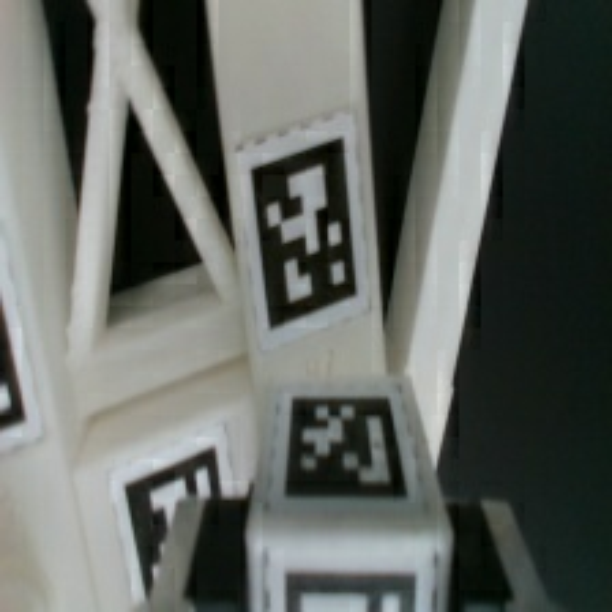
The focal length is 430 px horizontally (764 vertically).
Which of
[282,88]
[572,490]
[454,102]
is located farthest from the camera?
[572,490]

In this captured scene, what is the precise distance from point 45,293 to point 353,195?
67 millimetres

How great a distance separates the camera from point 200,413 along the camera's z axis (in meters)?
0.098

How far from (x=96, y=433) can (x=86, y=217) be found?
2.8cm

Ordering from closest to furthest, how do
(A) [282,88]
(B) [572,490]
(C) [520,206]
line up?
1. (A) [282,88]
2. (C) [520,206]
3. (B) [572,490]

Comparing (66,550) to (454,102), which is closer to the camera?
(66,550)

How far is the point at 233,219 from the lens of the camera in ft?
0.300

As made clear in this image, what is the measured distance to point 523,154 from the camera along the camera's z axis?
19.5 cm

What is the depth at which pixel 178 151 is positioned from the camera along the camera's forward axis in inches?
3.88

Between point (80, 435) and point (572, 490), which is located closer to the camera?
point (80, 435)

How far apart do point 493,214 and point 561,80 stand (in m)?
0.044

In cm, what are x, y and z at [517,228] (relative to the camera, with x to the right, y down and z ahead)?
(9.6, -1.9, 20.0)

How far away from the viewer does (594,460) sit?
230mm

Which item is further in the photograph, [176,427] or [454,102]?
[454,102]

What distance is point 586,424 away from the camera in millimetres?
225

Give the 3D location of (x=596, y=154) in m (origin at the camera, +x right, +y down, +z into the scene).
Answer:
(0.133, -0.038, 0.201)

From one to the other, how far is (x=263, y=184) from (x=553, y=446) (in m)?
0.197

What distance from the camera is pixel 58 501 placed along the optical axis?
0.306 feet

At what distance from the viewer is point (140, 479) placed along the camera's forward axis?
0.097 m

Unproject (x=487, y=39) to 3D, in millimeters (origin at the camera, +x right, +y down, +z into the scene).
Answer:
(65, -54, 160)

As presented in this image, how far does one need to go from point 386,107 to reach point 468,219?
42mm

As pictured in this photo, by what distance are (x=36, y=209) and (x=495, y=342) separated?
0.616ft

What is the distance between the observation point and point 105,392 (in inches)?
3.98
